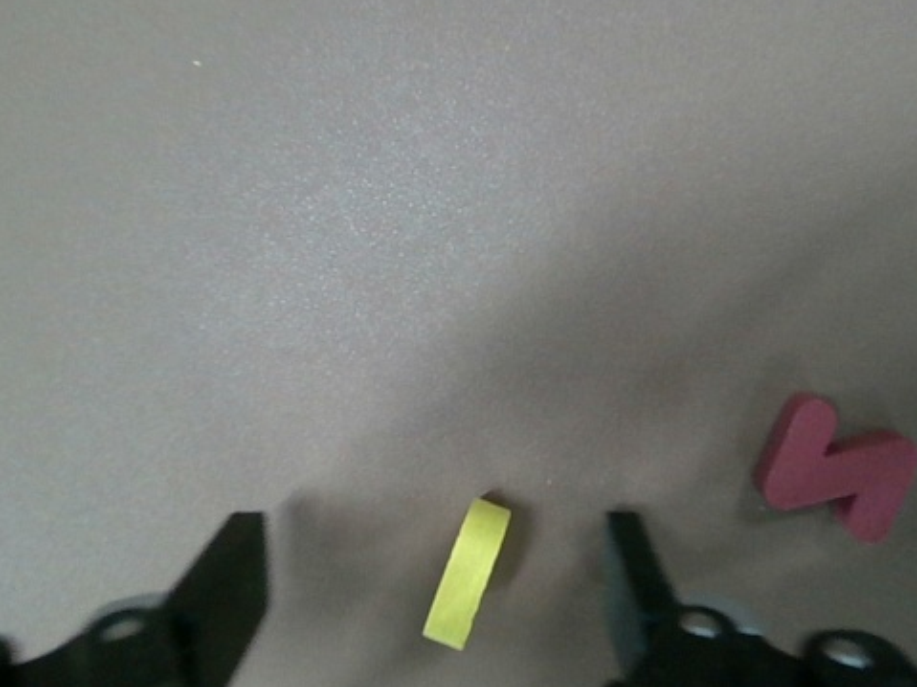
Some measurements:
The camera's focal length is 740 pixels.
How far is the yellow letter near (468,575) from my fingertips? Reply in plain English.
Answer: From the end effector fingertips to the yellow letter near (468,575) it is 2.5 centimeters.
